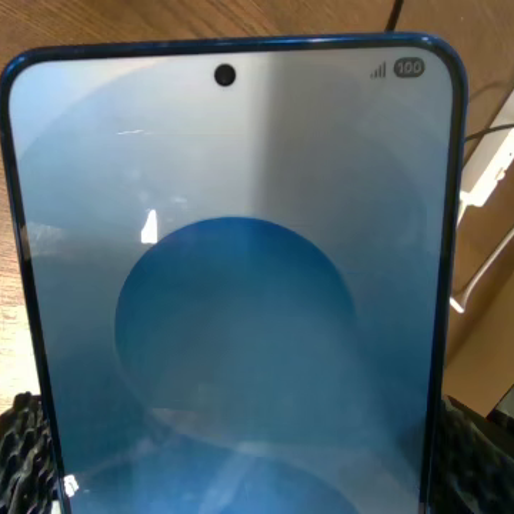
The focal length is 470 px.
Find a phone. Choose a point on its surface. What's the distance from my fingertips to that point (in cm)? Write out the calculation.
Where the fingertips would meet: pixel (240, 422), depth: about 9.5 cm
Phone: pixel (233, 166), depth: about 7.8 cm
Forward = object depth - fingertip depth = 7.8 - 9.5 = -1.7 cm
Right of the fingertips: about -0.1 cm
Down from the fingertips: about -4.9 cm
Distance = sqrt(forward^2 + right^2 + down^2) = sqrt((-1.7)^2 + (-0.1)^2 + (-4.9)^2) = 5.2 cm
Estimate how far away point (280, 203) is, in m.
0.079
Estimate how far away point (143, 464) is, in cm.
9.2
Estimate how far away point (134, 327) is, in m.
0.085
